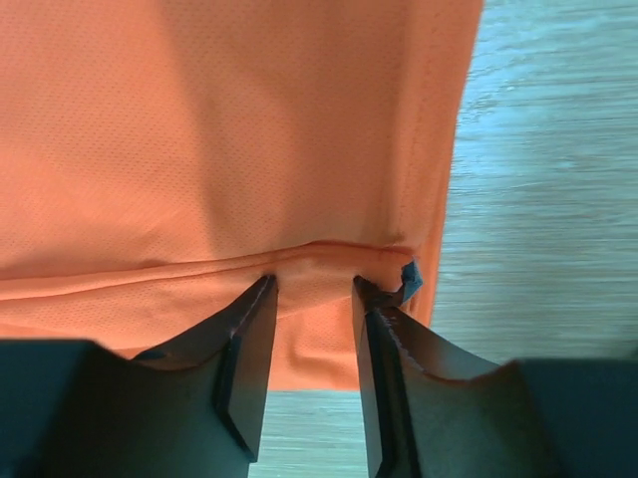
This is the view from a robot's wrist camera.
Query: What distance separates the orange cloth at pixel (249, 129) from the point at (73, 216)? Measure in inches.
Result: Approx. 3 inches
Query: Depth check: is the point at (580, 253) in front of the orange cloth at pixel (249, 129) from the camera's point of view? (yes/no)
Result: No
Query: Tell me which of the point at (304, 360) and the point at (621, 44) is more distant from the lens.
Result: The point at (304, 360)
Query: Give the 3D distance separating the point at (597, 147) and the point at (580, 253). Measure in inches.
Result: Approx. 2 inches
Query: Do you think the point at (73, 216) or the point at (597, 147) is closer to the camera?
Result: The point at (597, 147)
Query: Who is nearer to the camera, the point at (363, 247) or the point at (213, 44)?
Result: The point at (213, 44)
